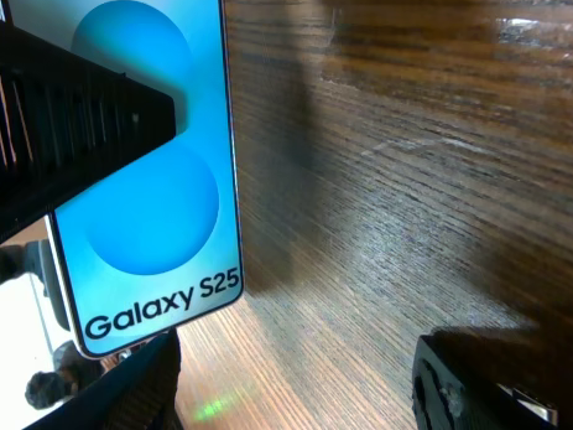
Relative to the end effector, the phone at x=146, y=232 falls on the left.
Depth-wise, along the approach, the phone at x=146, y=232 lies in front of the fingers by 2.0 inches.
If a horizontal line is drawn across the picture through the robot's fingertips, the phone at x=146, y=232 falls above it.
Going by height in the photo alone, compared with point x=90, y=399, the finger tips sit higher.
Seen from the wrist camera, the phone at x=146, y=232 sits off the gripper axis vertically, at 0.2 inches up.
